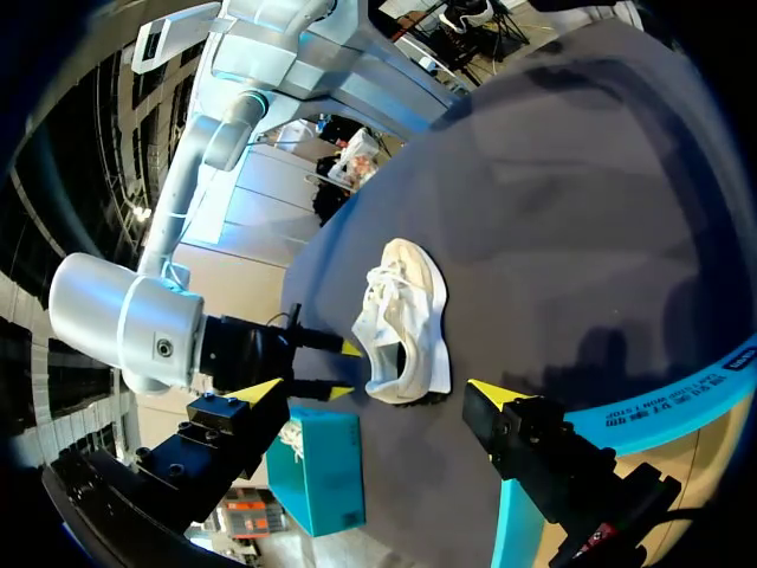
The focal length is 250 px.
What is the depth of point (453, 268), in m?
0.399
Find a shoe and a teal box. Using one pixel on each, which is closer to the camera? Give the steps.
Shoe: pixel (398, 324), depth ≈ 33.8 cm
Teal box: pixel (319, 488), depth ≈ 39.0 cm
Compare the depths: 33.8 < 39.0
Closer to the camera: shoe
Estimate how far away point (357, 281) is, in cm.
63.3
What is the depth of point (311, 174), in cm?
257.4
